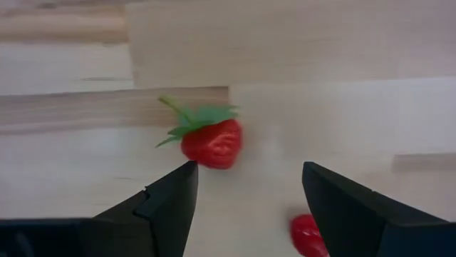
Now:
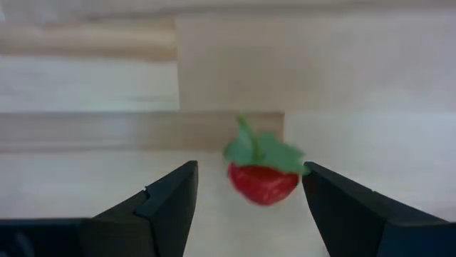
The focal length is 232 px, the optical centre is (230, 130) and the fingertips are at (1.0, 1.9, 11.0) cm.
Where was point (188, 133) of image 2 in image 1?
[144, 109]
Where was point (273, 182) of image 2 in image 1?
[214, 139]
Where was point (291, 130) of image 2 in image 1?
[237, 101]
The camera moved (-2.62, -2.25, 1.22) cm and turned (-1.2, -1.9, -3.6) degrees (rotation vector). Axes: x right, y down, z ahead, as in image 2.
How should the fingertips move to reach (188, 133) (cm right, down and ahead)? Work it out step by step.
Match in image 1: (144, 109)
Lens distortion: small
Corrected for the turn = (144, 109) rotated by (1.2, 1.9, 3.6) degrees = (154, 99)
Parallax in x = 154 − 188 = -34 px
Pixels from centre = 154 − 230 = -76 px
Depth = (focal length × move right − pixels from centre × move ahead) / parallax = (232 × (-2.62) − (-76) × 1.22) / (-34) = (-607.84 − (-92.72)) / (-34) = -515.12 / (-34) = 15.2 cm
Right of the camera = (x − centre x) × depth / focal length = (188 − 230) × 15.2 / 232 = -2.8 cm
Down from the camera = (y − centre y) × depth / focal length = (133 − 130) × 15.2 / 232 = 0.2 cm
From the fingertips = (right, down, depth) − fingertips = (-2.8, 0.2, 15.2) − (1.0, 1.9, 11.0) = (-3.8, -1.7, 4.2) cm
Would closing now pinch that exact spot? no
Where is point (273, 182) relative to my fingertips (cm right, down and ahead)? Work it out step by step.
Match in image 1: (214, 139)
Lens distortion: small
Corrected for the turn = (214, 139) rotated by (1.2, 1.9, 3.6) degrees = (221, 133)
Parallax in x = 221 − 273 = -52 px
Pixels from centre = 221 − 230 = -9 px
Depth = (focal length × move right − pixels from centre × move ahead) / parallax = (232 × (-2.62) − (-9) × 1.22) / (-52) = (-607.84 − (-10.98)) / (-52) = -596.86 / (-52) = 11.5 cm
Right of the camera = (x − centre x) × depth / focal length = (273 − 230) × 11.5 / 232 = 2.1 cm
Down from the camera = (y − centre y) × depth / focal length = (182 − 130) × 11.5 / 232 = 2.6 cm
From the fingertips = (right, down, depth) − fingertips = (2.1, 2.6, 11.5) − (1.0, 1.9, 11.0) = (1.1, 0.7, 0.5) cm
Would closing now pinch that exact spot? yes
